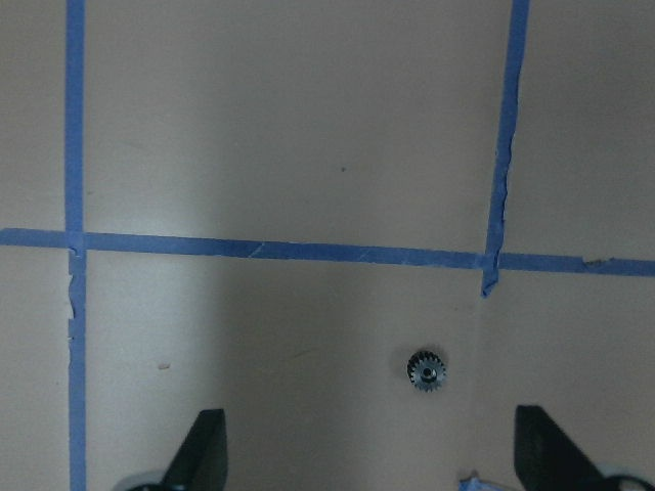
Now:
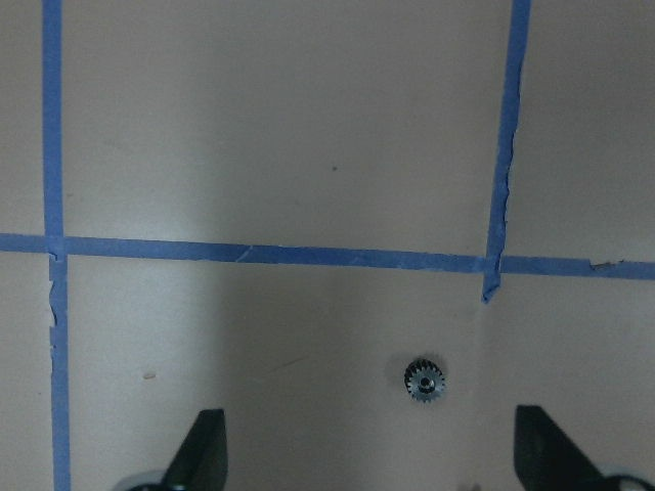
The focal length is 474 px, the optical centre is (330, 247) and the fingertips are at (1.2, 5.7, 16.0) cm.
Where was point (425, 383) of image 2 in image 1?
[427, 373]
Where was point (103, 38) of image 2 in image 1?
[123, 42]
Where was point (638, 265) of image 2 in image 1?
[627, 262]
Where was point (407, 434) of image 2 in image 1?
[410, 421]
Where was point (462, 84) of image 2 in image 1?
[463, 90]
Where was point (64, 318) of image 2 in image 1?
[83, 311]
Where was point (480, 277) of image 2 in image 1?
[479, 273]
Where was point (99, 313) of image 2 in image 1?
[116, 306]
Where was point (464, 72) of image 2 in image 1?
[465, 78]
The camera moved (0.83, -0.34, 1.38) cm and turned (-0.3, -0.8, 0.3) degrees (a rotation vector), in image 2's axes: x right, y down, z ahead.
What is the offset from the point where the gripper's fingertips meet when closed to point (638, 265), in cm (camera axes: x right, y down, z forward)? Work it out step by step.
In image 1: (627, 262)
Lens distortion: small
Corrected for the turn = (627, 262) rotated by (0.3, 0.8, -0.3) degrees = (636, 258)
Shift in y = 258 - 265 = -7 px, too small to triangulate
Depth by eye ≈ 26.7 cm
Right of the camera = (x - centre x) * depth / focal length = (638 - 330) * 26.7 / 474 = 17.3 cm
Down from the camera = (y - centre y) * depth / focal length = (265 - 247) * 26.7 / 474 = 1.0 cm
Offset = (right, down, depth) - fingertips = (17.3, 1.0, 26.7) - (1.2, 5.7, 16.0) = (16.1, -4.7, 10.7) cm
Would closing now pinch that exact spot? no
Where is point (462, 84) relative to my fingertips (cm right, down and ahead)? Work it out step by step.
In image 1: (463, 90)
Lens distortion: small
Corrected for the turn = (463, 90) rotated by (0.3, 0.8, -0.3) degrees = (470, 86)
Shift in x = 470 - 462 = 8 px, too small to triangulate
Depth by eye ≈ 25.3 cm
Right of the camera = (x - centre x) * depth / focal length = (462 - 330) * 25.3 / 474 = 7.0 cm
Down from the camera = (y - centre y) * depth / focal length = (84 - 247) * 25.3 / 474 = -8.7 cm
Offset = (right, down, depth) - fingertips = (7.0, -8.7, 25.3) - (1.2, 5.7, 16.0) = (5.8, -14.4, 9.3) cm
Would closing now pinch that exact spot? no
